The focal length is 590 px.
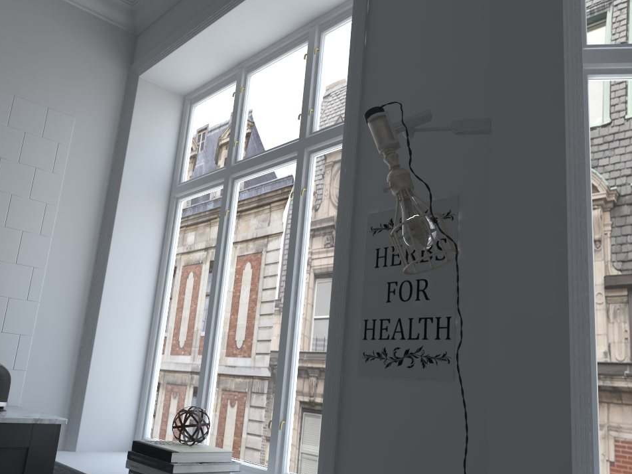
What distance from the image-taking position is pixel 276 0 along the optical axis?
2.60m

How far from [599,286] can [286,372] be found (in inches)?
47.4

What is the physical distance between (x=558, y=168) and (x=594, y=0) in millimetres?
1071

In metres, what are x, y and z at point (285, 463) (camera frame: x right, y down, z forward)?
(-0.12, 0.86, 2.23)

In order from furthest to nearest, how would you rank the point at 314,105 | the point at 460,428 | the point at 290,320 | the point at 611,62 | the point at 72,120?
the point at 72,120 → the point at 314,105 → the point at 290,320 → the point at 611,62 → the point at 460,428

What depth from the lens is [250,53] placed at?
303 centimetres

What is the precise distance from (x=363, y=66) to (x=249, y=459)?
1.60m

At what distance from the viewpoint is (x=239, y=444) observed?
2475 mm

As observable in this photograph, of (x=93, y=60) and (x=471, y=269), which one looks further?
(x=93, y=60)

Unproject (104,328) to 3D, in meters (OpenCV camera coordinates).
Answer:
(-1.09, 0.47, 3.03)

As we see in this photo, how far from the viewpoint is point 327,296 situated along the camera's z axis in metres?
2.28

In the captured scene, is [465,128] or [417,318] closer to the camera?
[465,128]

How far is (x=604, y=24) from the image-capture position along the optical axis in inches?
71.6

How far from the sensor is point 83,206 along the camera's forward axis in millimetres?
3131

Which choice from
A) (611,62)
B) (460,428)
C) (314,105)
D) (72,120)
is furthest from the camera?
(72,120)

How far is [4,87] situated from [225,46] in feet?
3.66

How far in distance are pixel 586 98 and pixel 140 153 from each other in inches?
93.3

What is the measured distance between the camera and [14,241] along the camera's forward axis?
288cm

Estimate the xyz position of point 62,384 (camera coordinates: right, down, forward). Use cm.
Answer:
(-127, 74, 294)

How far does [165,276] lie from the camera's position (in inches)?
128

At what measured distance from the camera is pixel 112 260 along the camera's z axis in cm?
311

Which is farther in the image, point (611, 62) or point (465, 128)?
point (611, 62)

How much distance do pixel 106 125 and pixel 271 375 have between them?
1.76 metres
